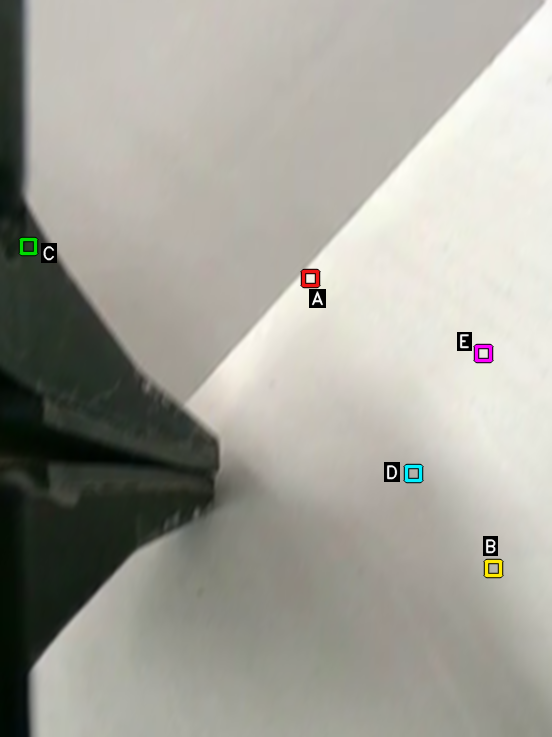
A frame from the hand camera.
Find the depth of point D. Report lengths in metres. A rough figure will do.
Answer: 0.13
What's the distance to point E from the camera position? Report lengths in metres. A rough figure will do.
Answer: 0.13
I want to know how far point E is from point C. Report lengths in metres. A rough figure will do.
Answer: 0.07
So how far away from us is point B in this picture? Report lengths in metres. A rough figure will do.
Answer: 0.11
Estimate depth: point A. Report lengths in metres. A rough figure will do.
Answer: 0.18
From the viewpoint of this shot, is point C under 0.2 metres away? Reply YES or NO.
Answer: YES.
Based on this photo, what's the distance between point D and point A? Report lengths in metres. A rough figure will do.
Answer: 0.07
